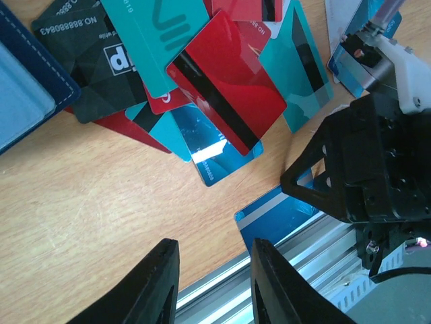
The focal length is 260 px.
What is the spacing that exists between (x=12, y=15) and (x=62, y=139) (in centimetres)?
6.2

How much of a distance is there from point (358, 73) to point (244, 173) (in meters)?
0.105

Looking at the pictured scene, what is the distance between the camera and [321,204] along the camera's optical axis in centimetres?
17.1

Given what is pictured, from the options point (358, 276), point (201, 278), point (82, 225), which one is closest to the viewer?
point (82, 225)

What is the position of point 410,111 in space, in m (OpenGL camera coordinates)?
(0.110, 0.027, -0.146)

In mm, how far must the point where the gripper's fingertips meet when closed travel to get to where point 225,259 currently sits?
137

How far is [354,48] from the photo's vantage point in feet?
0.583

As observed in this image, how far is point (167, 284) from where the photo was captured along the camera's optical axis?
3.37 inches

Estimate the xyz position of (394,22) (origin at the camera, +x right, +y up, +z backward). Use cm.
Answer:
(16.5, 12.5, -23.8)

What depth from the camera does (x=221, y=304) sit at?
23.4cm

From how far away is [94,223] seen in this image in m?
0.165

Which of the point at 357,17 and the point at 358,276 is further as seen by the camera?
the point at 358,276

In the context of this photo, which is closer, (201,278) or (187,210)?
(187,210)

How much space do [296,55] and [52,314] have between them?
0.246 metres

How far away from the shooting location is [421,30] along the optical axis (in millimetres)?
260

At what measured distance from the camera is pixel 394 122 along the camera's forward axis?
0.141m

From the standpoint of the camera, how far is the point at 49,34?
130mm

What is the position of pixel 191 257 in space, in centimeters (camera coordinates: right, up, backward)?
(-1.7, -7.6, -20.6)

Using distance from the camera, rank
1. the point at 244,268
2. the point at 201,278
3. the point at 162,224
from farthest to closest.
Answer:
the point at 244,268 → the point at 201,278 → the point at 162,224

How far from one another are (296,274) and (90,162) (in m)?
0.131

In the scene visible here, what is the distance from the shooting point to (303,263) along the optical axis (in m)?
0.268

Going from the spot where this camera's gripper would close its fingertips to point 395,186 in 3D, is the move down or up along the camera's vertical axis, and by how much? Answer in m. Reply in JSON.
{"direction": "up", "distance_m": 0.021}

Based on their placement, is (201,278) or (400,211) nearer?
(400,211)

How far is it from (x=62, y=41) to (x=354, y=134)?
16.2 cm

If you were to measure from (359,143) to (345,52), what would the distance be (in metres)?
0.081

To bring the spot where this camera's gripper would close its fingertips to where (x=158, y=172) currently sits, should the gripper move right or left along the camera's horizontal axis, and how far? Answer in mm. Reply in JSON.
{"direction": "left", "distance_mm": 37}

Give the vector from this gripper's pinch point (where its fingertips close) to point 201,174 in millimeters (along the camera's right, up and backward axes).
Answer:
(-9, 24, -93)
